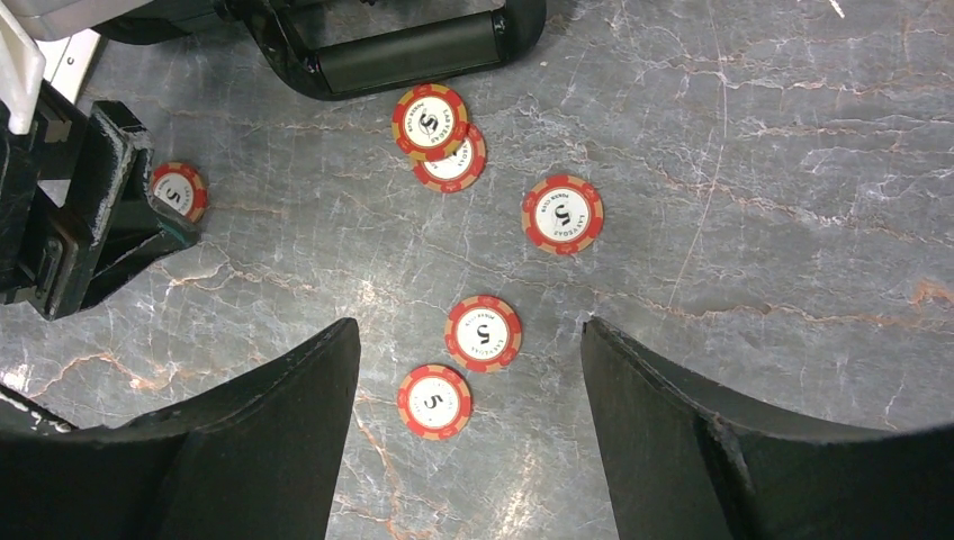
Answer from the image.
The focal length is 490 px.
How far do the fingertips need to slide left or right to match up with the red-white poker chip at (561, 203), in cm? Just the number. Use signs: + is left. -5
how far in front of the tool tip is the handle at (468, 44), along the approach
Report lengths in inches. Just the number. 6
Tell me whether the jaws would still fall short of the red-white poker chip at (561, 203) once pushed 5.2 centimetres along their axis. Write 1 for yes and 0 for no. 1
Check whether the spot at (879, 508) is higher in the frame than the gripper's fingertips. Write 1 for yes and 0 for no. 0
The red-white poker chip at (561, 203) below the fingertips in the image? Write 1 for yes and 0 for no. 0
